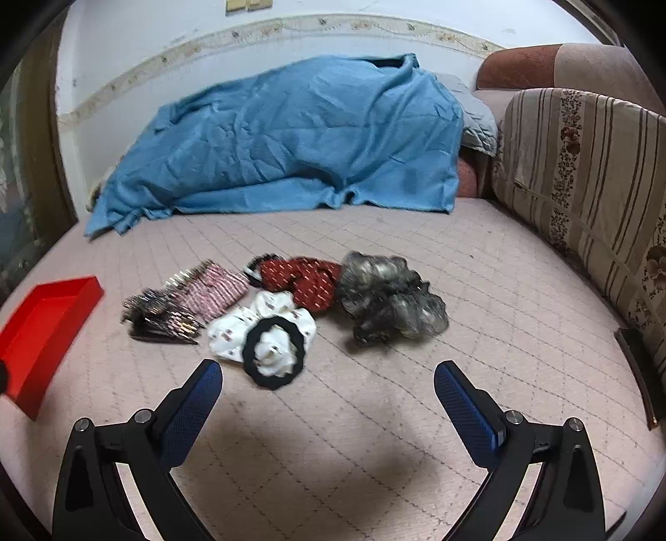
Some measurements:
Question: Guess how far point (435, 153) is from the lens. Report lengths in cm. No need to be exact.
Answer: Approximately 47 centimetres

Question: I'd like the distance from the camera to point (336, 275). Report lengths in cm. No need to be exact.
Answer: Approximately 24 centimetres

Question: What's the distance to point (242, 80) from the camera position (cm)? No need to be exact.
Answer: Approximately 61 centimetres

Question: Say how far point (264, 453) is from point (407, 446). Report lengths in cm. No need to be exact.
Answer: Approximately 10 centimetres

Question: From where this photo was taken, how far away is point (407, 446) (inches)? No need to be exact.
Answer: Approximately 6 inches

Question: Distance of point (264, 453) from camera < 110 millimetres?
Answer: Nope

